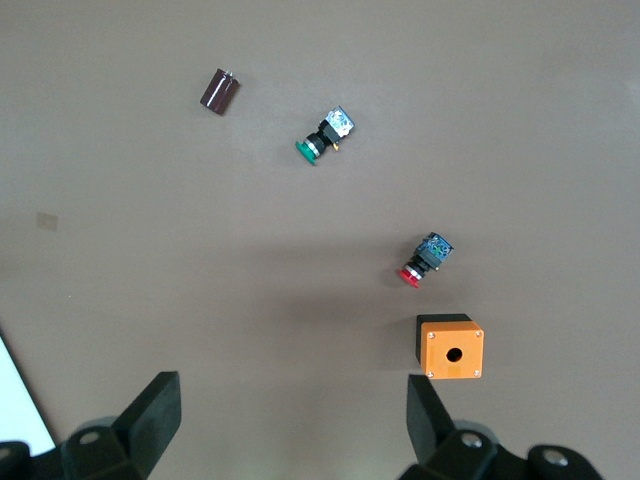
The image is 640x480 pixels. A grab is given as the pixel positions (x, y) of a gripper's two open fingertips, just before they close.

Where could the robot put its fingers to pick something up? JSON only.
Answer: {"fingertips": [[312, 121], [341, 155]]}

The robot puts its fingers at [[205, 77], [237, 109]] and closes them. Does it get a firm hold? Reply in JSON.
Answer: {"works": true}

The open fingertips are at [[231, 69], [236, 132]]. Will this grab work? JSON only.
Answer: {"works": false, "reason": "slips"}

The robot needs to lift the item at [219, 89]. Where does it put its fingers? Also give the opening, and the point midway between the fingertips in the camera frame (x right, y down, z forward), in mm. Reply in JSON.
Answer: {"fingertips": [[205, 83], [238, 103]], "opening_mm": 50, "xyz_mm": [-136, -200, 520]}

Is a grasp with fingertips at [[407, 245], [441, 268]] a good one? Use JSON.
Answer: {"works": true}

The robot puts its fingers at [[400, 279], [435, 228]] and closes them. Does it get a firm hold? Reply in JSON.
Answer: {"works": true}

